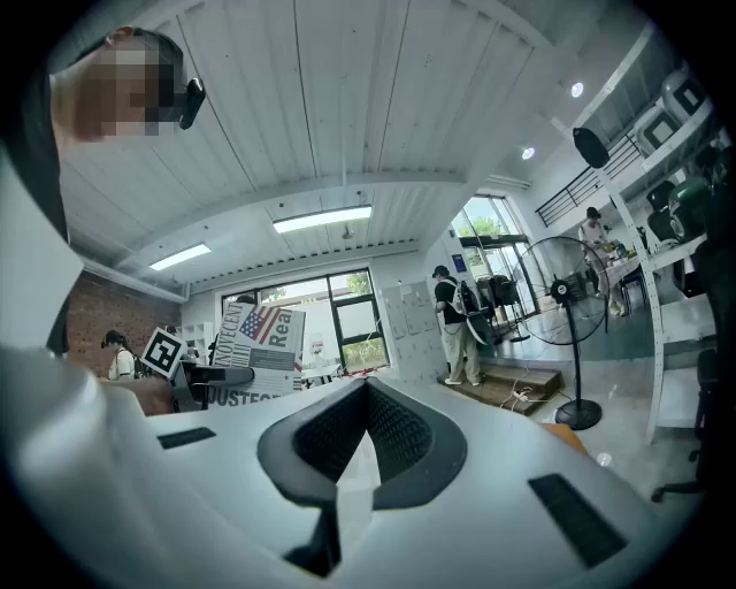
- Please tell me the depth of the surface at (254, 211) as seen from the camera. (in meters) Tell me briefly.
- Roughly 1.98 meters from the viewpoint.
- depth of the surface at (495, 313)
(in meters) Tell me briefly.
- 3.55 meters.
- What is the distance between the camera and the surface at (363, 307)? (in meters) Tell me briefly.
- 3.93 meters or so.
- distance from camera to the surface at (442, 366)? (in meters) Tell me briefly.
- Its depth is about 2.91 meters.
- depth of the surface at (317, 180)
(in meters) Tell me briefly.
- The surface at (317, 180) sits about 1.79 meters away.
